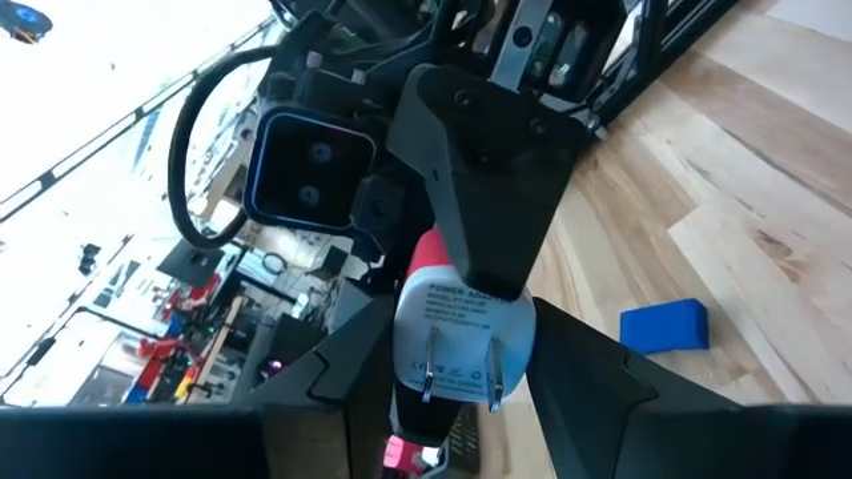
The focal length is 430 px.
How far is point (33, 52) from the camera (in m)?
3.092
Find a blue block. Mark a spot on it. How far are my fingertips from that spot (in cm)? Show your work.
Where the fingertips would meet: pixel (468, 318), depth ≈ 11.0 cm
Blue block: pixel (660, 326), depth ≈ 32.2 cm
Ahead = object depth − fingertip depth = 32.2 − 11.0 = 21.2 cm
Right of the fingertips ≈ 16.5 cm
Down from the fingertips ≈ 4.4 cm
Straight-line distance = √(ahead² + right² + down²) = √(21.2² + 16.5² + 4.4²) = 27.2 cm
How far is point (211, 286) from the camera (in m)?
4.016
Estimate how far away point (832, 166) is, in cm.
29.2
